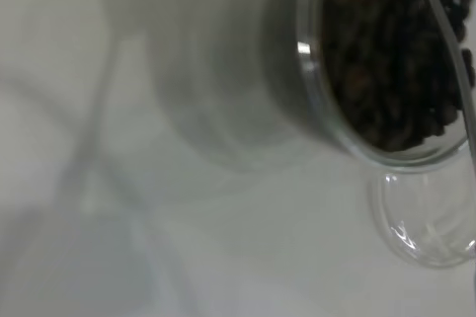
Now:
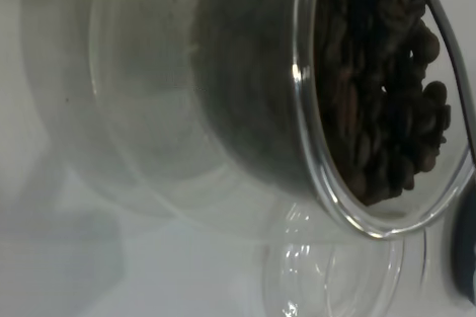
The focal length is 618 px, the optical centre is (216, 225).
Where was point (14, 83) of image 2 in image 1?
[152, 81]
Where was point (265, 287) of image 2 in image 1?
[373, 211]
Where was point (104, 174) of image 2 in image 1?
[223, 136]
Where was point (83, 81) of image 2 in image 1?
[199, 71]
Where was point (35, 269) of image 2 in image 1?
[183, 209]
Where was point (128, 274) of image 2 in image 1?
[251, 208]
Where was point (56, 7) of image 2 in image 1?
[173, 22]
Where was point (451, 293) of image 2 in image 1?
out of view
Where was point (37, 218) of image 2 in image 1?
[180, 172]
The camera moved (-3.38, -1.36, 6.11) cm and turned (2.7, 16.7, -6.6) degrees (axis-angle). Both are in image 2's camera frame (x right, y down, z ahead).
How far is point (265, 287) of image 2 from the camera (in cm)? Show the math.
Match in image 1: (373, 211)
Lens distortion: small
Corrected for the turn = (373, 211) rotated by (-2.7, -16.7, 6.6) degrees = (189, 248)
Shift in x = 189 − 265 = -76 px
Pixels from centre = 189 − 216 = -27 px
Depth = (focal length × move right − pixels from centre × move ahead) / shift = (618 × (-3.38) − (-27) × 6.11) / (-76) = (-2088.84 − (-164.97)) / (-76) = -1923.87 / (-76) = 25.3 cm
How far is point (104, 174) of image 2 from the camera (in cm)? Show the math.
Match in image 1: (223, 136)
Lens distortion: small
Corrected for the turn = (223, 136) rotated by (-2.7, -16.7, 6.6) degrees = (48, 154)
Shift in x = 48 − 104 = -56 px
Pixels from centre = 48 − 216 = -168 px
Depth = (focal length × move right − pixels from centre × move ahead) / shift = (618 × (-3.38) − (-168) × 6.11) / (-56) = (-2088.84 − (-1026.48)) / (-56) = -1062.36 / (-56) = 19.0 cm
